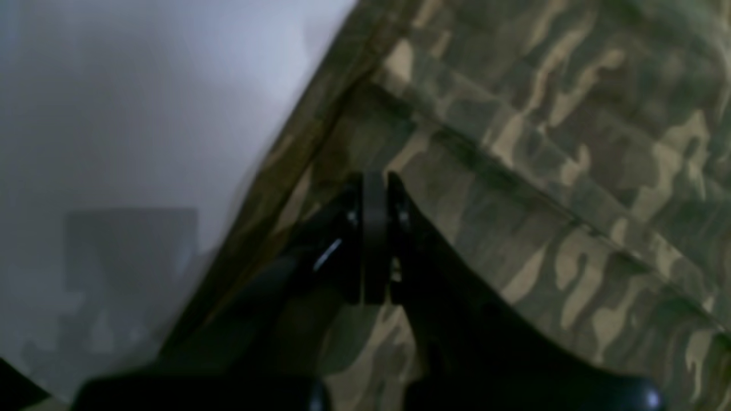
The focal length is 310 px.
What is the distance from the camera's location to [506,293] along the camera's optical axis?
0.440 feet

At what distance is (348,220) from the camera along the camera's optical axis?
0.089 metres

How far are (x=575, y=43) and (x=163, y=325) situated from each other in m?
0.212

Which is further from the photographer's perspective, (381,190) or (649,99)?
(649,99)

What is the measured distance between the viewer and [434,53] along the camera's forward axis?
130 mm

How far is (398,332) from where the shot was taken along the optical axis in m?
0.130

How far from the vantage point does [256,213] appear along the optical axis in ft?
0.404

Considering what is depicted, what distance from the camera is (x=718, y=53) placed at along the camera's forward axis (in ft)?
0.484

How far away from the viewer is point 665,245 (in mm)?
143

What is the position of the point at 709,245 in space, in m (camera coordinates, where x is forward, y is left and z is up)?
(0.149, -0.166, -0.018)

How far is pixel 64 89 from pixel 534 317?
213 millimetres

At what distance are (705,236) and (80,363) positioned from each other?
283 millimetres

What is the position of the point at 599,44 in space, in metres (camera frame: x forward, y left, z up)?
(0.139, -0.103, 0.075)

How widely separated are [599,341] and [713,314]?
6.4 cm

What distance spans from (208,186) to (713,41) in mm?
244

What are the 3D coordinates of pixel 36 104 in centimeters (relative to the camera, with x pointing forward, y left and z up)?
(11.6, 12.8, 4.0)

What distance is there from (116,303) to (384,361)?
109 millimetres

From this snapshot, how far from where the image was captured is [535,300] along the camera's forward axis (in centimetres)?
13.6

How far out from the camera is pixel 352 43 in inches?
5.00

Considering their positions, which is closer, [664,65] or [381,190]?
[381,190]
